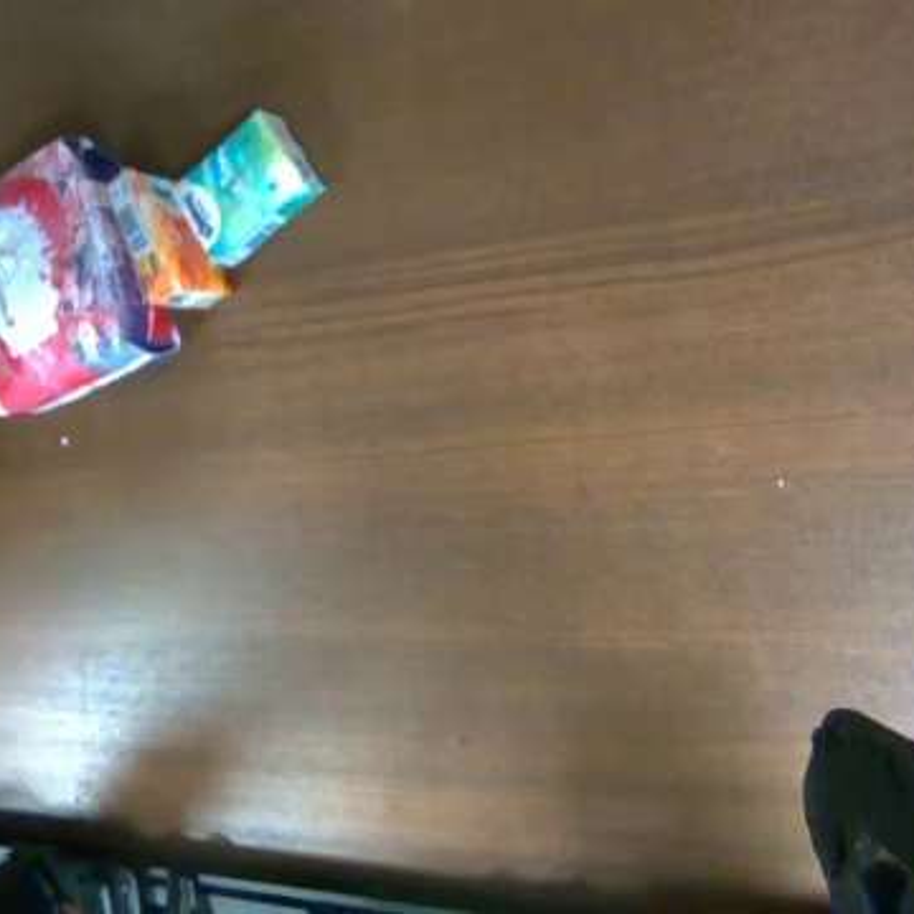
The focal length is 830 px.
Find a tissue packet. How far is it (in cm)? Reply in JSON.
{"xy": [64, 326], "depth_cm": 48.2}
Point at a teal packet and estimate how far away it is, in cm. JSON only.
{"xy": [250, 186], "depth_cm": 45.2}
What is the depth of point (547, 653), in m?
0.437
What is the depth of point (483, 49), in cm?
42.3
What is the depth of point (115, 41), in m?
0.519
